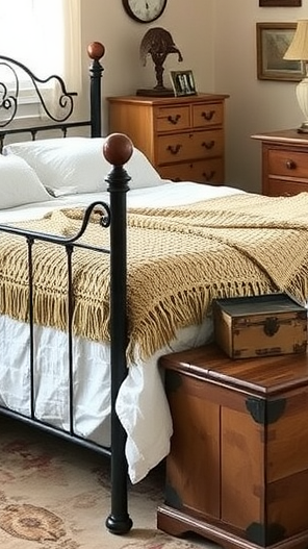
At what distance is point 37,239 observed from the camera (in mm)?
3681

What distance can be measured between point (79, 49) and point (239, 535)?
3103mm

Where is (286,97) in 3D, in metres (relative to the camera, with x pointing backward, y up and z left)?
(-6.30, 0.92, -0.69)

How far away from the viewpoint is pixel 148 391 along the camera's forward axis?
3.39m

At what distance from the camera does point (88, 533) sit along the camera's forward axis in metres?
3.50

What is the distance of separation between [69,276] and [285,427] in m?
0.79

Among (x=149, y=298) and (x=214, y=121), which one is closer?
(x=149, y=298)

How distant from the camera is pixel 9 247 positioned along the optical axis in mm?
3907

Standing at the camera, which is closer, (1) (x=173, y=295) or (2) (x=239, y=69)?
(1) (x=173, y=295)

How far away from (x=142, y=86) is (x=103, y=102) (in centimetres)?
29

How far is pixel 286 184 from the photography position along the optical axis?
585 cm

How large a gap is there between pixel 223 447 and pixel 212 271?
1.85ft

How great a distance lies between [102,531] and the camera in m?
3.51

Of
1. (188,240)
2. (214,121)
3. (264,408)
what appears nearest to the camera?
(264,408)

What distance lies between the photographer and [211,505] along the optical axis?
338cm

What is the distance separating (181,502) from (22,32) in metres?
2.86

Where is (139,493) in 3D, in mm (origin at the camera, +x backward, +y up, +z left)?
(-3807, -672, 43)

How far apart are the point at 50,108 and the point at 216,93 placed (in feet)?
4.16

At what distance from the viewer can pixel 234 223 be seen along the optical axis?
13.5 ft

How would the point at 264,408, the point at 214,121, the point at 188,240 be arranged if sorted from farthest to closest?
the point at 214,121, the point at 188,240, the point at 264,408

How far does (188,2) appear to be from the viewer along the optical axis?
21.0 ft

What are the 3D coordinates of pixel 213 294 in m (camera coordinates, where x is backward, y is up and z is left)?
(-3.58, -0.06, -0.18)

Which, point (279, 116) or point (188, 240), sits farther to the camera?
point (279, 116)
